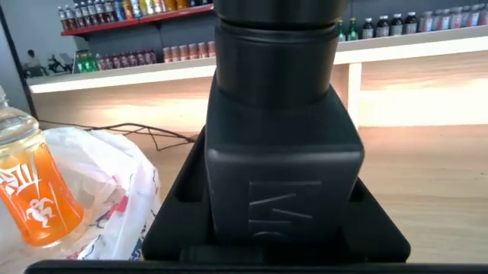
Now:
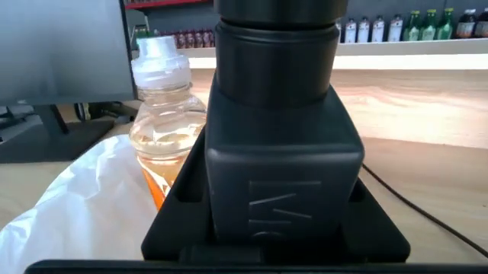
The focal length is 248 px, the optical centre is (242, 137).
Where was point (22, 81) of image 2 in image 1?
out of view
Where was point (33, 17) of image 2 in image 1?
out of view
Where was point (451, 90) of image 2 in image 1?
hidden
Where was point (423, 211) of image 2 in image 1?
hidden
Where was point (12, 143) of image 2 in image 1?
out of view
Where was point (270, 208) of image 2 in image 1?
on the gripper
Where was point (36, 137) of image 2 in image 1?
out of view
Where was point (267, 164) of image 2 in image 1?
on the gripper
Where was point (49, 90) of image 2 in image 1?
out of view
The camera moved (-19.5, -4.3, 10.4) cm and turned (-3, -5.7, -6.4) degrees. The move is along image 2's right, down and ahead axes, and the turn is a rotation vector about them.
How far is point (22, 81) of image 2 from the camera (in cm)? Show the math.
In image 1: out of view, so can't triangulate
Depth by eye: about 53.8 cm
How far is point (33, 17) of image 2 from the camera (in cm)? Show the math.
In image 1: out of view, so can't triangulate
Depth by eye: about 49.4 cm
